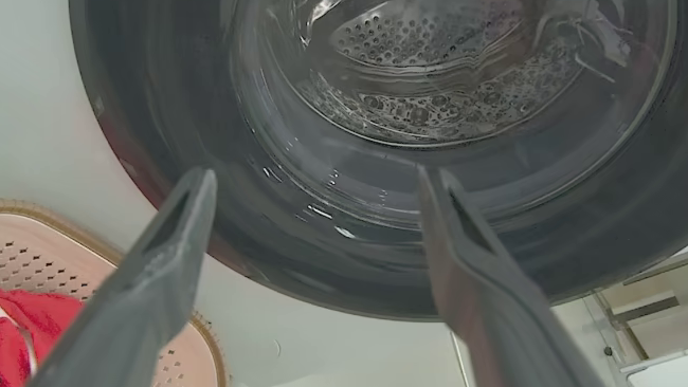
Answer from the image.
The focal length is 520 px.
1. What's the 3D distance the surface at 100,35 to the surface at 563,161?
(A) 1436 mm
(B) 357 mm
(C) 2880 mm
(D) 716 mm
(B)
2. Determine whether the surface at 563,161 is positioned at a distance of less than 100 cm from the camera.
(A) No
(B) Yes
(B)
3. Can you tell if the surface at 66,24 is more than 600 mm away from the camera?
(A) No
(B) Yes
(A)
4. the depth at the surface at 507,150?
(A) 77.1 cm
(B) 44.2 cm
(B)
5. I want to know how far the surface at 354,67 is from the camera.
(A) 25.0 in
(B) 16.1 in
(B)
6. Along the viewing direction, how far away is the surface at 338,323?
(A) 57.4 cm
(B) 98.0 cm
(A)
